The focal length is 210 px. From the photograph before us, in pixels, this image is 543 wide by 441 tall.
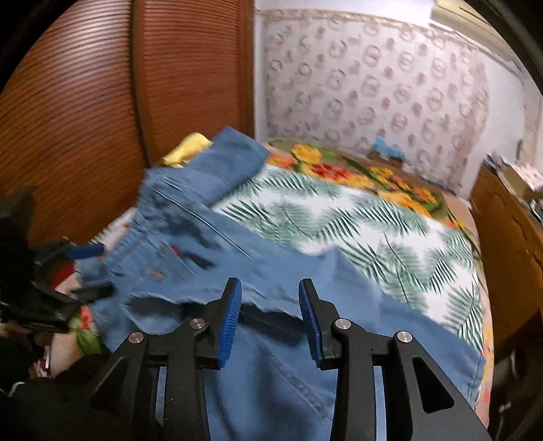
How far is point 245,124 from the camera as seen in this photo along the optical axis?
122.8 cm

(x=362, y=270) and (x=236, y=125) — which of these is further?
(x=236, y=125)

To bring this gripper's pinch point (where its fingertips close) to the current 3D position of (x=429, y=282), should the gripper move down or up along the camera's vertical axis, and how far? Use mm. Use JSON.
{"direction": "down", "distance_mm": 45}

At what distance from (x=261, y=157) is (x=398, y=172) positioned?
111.4cm

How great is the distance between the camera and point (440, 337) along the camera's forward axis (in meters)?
0.199

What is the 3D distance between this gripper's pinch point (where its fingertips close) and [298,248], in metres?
0.219

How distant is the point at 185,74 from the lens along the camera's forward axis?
2.297 ft

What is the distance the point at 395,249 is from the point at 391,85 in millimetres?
1739

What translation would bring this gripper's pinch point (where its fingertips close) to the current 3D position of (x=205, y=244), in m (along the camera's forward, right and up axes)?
(0.152, -0.090, 0.022)

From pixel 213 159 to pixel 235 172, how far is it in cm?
8.4

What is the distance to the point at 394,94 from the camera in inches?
51.05

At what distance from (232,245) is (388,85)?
1.895m

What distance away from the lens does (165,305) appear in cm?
20.4

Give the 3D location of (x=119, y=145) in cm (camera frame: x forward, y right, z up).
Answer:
(60.9, -57.3, 33.2)

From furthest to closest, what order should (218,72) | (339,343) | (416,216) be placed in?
(218,72) → (416,216) → (339,343)

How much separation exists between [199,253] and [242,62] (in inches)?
48.37

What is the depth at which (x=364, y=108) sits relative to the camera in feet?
4.958

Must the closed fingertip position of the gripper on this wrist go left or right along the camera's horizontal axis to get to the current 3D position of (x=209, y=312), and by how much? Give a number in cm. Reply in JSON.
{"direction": "left", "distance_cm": 2.9}

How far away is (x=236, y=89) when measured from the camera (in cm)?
102.1

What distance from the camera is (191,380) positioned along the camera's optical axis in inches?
2.02

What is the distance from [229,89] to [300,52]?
107.9 centimetres

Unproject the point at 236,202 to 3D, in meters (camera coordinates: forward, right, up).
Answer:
(0.426, -0.073, 0.063)

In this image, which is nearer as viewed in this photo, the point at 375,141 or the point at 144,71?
the point at 144,71

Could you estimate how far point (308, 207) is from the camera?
0.423 metres

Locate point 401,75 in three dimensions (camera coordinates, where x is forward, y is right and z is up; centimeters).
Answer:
(115.2, 105.7, 129.9)

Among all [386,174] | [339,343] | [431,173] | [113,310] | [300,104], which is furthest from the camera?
[300,104]

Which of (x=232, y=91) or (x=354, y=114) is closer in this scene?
(x=232, y=91)
